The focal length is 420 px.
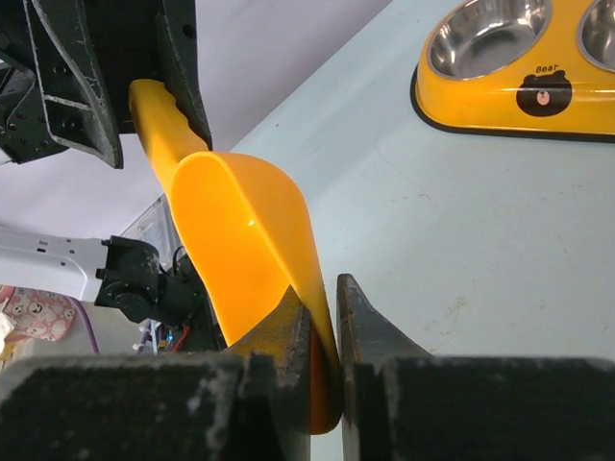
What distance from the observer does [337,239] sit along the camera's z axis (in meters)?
0.51

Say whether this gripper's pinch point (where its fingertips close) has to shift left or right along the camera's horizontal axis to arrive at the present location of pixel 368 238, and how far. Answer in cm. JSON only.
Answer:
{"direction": "right", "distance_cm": 6.5}

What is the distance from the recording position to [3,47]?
0.981ft

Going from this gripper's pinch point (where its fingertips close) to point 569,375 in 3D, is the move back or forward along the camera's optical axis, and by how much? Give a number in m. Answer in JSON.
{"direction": "back", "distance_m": 0.117}

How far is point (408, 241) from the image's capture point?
450 millimetres

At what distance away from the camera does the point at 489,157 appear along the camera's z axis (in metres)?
0.44

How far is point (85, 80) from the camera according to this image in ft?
0.67

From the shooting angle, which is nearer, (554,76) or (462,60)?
(554,76)

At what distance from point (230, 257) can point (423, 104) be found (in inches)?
16.68

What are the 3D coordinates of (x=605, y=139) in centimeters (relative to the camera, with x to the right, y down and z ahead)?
(27.9, -8.5, 36.9)

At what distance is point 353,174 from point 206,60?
1.124 ft

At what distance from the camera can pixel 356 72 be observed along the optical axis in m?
0.65

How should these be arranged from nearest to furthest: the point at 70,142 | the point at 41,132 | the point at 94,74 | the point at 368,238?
the point at 94,74 < the point at 70,142 < the point at 41,132 < the point at 368,238

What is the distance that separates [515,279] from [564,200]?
8.8 centimetres

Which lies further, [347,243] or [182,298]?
[182,298]

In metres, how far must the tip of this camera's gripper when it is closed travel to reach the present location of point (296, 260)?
0.03

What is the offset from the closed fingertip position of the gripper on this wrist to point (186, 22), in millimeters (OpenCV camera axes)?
(-77, -140, 96)

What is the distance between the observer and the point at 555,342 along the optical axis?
322mm

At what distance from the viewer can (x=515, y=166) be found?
0.41 m

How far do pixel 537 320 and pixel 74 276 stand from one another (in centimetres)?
48.1

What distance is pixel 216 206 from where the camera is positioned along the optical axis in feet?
0.56

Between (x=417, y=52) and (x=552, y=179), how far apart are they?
11.81 inches

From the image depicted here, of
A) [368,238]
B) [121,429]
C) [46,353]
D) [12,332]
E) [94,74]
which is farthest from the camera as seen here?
[46,353]

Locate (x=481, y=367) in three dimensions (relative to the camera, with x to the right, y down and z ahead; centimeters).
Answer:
(1.4, 1.1, 3.3)

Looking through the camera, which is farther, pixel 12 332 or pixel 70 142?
pixel 12 332

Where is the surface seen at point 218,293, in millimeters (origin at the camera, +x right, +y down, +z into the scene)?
(-37, 26, 174)
